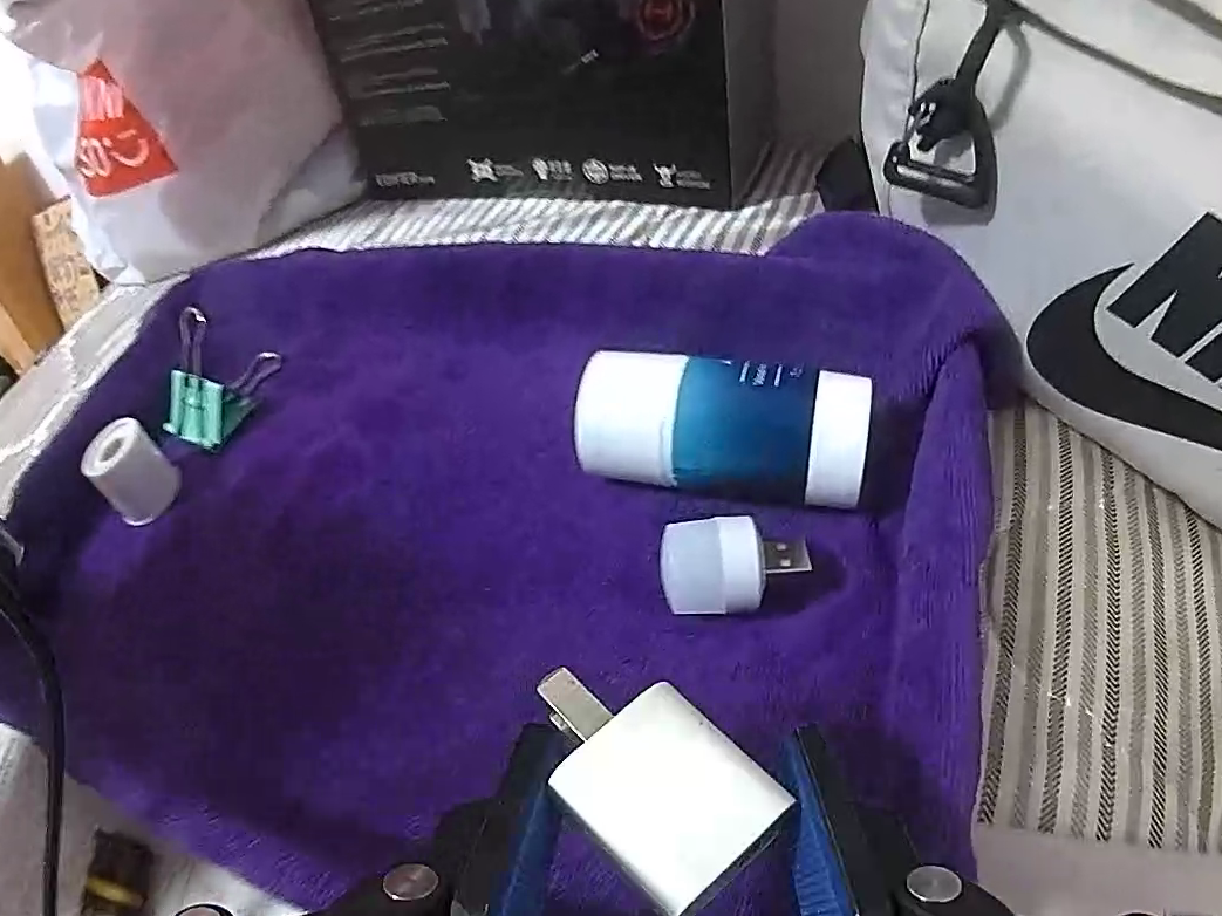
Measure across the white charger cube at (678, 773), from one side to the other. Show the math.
Actual size ≈ 2.5 cm
Edges: (601, 849), (720, 732)
Apparent size = √((720 − 601)² + (849 − 732)²) = 167 px
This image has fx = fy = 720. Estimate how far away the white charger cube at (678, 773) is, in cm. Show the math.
Distance from the camera = focal length × actual size ÷ apparent size = 720 × 2.5 ÷ 167 = 10.8 cm
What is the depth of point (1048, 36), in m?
0.135
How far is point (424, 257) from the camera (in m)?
0.237
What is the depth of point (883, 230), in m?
0.203
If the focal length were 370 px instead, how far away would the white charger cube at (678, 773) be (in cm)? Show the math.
Distance from the camera = focal length × actual size ÷ apparent size = 370 × 2.5 ÷ 167 = 5.5 cm
